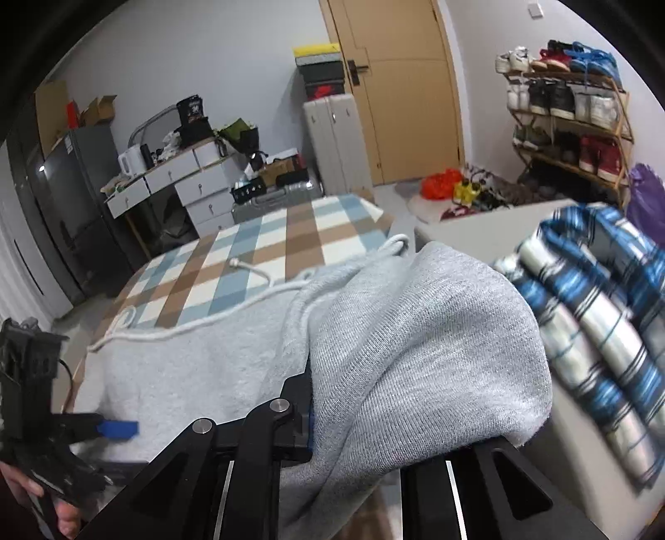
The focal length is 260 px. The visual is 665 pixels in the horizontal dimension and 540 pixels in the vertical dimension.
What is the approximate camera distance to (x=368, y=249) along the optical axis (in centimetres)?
38.9

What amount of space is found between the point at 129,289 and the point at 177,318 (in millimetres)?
327

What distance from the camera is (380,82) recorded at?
1.344 metres

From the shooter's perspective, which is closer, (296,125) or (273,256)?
(273,256)

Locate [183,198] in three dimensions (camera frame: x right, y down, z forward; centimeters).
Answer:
(-94.3, -52.7, 126.5)

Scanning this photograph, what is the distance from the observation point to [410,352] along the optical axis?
8.1 centimetres

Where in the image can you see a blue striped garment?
(590, 324)

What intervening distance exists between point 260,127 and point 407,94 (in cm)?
106.5

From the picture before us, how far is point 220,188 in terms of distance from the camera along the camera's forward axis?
1.295 m

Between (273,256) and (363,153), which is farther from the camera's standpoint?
(363,153)

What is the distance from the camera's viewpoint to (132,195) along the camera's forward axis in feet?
3.665

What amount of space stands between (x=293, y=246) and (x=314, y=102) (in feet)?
3.527

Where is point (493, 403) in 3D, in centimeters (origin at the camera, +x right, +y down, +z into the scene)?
(4.5, 3.5, 6.0)

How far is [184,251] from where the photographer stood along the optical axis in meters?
0.578

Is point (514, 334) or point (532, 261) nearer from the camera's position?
point (514, 334)

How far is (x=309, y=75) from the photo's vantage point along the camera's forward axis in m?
1.048

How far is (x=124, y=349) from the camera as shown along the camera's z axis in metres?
0.249

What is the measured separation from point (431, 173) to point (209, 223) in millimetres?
1664
